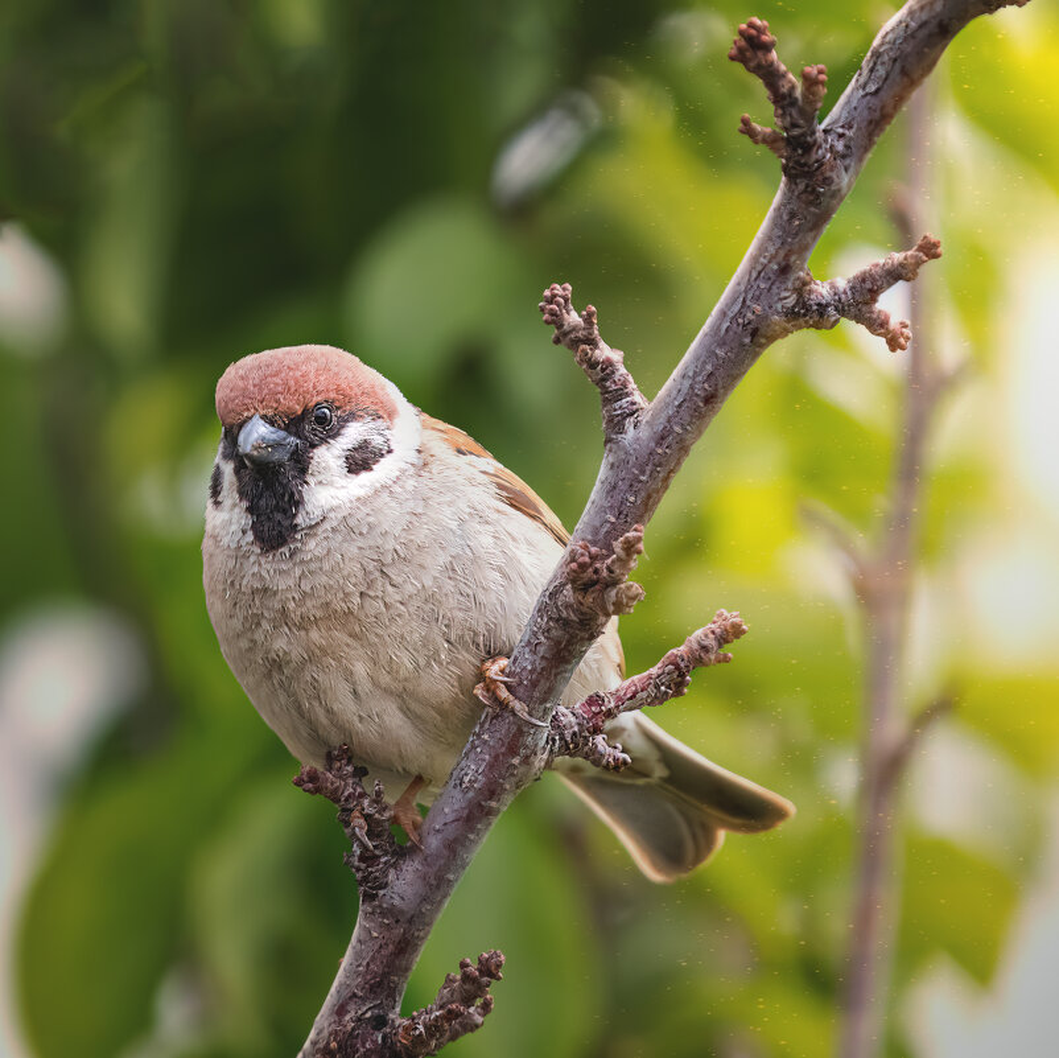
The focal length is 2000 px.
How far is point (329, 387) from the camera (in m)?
0.344
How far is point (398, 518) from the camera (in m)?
0.343
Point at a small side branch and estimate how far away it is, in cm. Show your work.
Location: (639, 695)
Opposite edges: (552, 756), (742, 621)
Size in pixels = √((742 - 552)² + (756 - 621)²) = 233 px
Real size ≈ 3.5 cm
Depth = focal length × real size / size in pixels = 2000 × 3.5 / 233 = 30.0 cm
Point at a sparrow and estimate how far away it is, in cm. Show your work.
Location: (412, 599)
Opposite edges: (218, 416), (697, 864)
Size in pixels = √((697 - 218)² + (864 - 416)²) = 656 px
Real size ≈ 11.3 cm
Depth = focal length × real size / size in pixels = 2000 × 11.3 / 656 = 34.5 cm
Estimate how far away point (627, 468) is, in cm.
28.5
